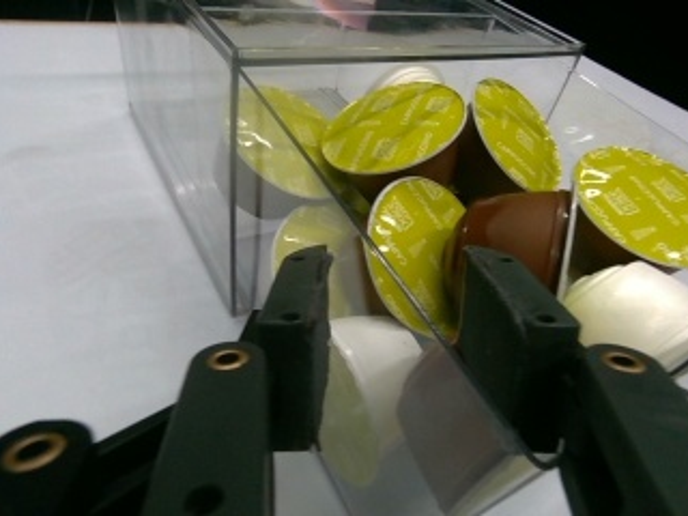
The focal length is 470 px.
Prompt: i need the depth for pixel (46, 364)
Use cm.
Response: ~20 centimeters

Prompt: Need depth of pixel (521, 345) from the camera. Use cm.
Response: ~7 centimeters

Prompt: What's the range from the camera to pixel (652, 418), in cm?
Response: ~5 centimeters

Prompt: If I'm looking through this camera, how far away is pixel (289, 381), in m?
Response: ~0.07 meters

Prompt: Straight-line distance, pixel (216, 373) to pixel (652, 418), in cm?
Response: ~6 centimeters

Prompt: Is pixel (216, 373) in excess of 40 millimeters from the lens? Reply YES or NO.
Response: YES

